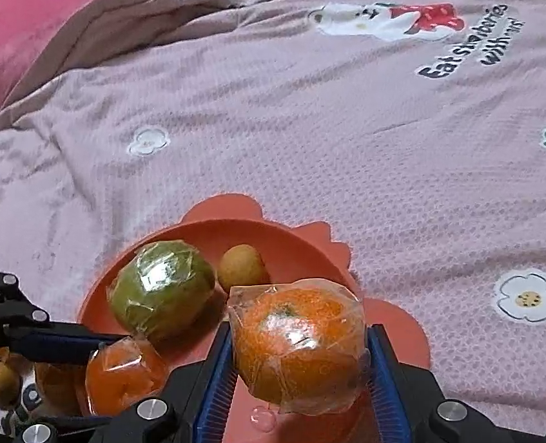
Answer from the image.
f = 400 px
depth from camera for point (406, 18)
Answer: 378 millimetres
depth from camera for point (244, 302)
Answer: 114 millimetres
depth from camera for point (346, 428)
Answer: 123 millimetres
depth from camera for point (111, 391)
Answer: 141 millimetres
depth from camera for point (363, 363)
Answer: 99 millimetres
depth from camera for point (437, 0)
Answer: 414 millimetres
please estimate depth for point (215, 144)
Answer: 274 millimetres
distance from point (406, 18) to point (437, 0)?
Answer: 90 millimetres
